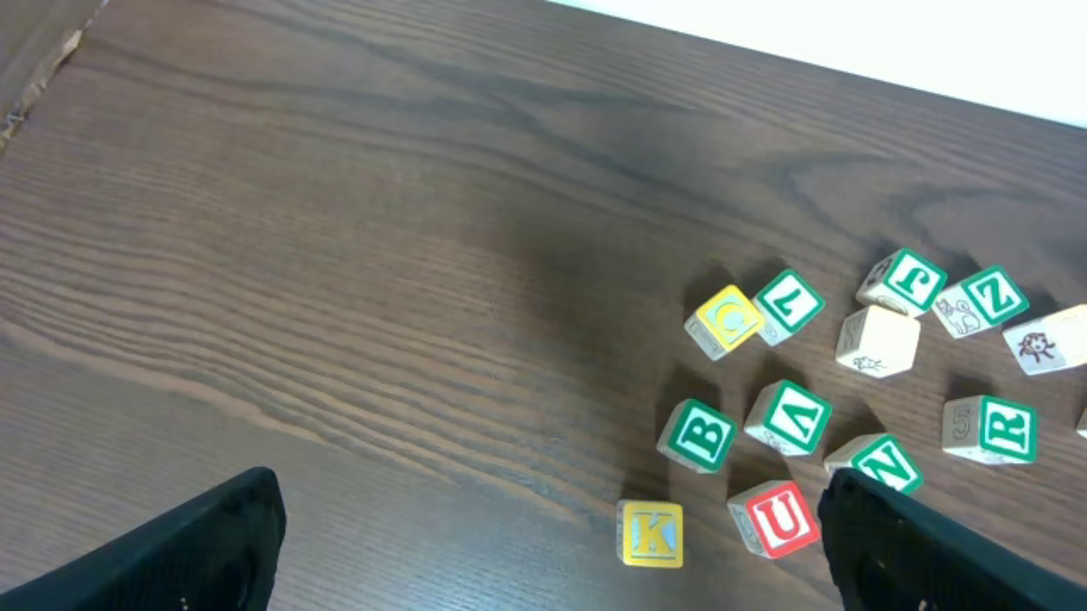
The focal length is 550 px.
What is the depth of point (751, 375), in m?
0.33
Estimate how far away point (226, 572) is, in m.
0.08
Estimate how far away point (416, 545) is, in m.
0.30
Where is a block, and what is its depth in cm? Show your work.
Location: (880, 333)
Endpoints: (867, 374), (888, 311)
Span in the image = sqrt((888 - 867)**2 + (374 - 311)**2) = 66 px
Physical span ~ 3.9 cm
Distance = focal length * physical span / span in the image = 550 * 3.9 / 66 = 32.5 cm
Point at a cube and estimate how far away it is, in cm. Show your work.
Location: (778, 528)
Endpoints: (741, 535), (805, 504)
Span in the image = sqrt((805 - 741)**2 + (535 - 504)**2) = 71 px
Physical span ~ 3.8 cm
Distance = focal length * physical span / span in the image = 550 * 3.8 / 71 = 29.4 cm
